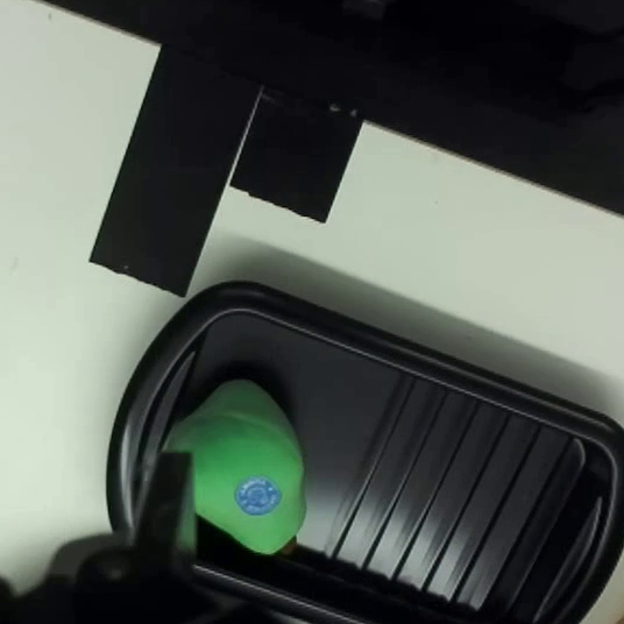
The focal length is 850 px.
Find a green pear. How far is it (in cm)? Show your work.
Position in the image: (252, 445)
Edges: (208, 399), (283, 548)
Span in the image = √((283 - 208)² + (548 - 399)²) = 167 px
True span ≈ 8.0 cm
Depth = focal length × true span / span in the image = 850 × 8.0 / 167 = 40.7 cm
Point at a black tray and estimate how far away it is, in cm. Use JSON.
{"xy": [473, 475], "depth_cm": 44.1}
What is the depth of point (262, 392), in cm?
41.2
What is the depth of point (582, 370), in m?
0.433
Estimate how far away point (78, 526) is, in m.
0.457
